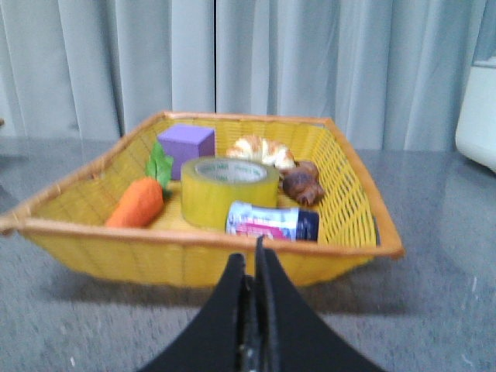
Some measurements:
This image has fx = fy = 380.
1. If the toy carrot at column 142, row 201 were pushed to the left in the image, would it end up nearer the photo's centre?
no
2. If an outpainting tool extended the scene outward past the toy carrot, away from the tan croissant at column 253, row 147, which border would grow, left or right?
left
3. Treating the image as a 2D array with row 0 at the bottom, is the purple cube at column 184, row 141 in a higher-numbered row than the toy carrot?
yes
